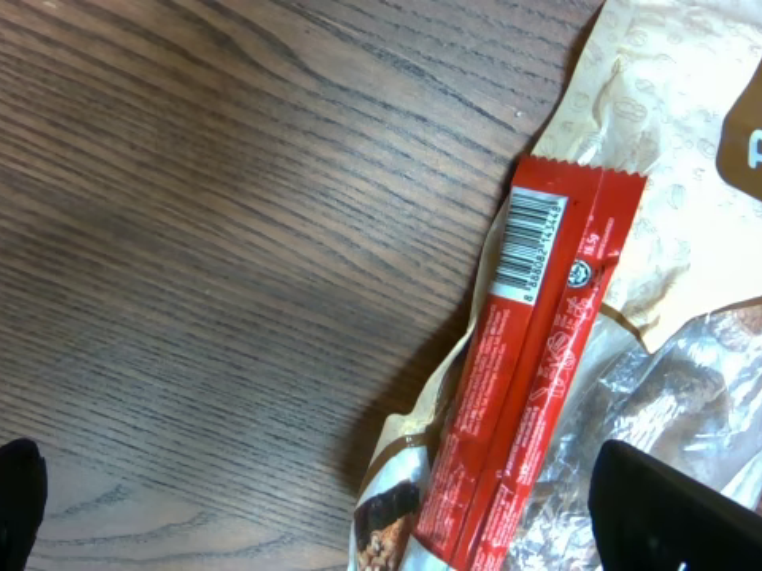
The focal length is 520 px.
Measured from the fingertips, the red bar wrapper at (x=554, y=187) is 108 mm away.
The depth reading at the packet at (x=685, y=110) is 140 mm.
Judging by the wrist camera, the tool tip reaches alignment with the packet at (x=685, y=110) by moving up.
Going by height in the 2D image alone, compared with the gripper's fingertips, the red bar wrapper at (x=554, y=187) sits higher.
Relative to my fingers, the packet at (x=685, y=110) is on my right.
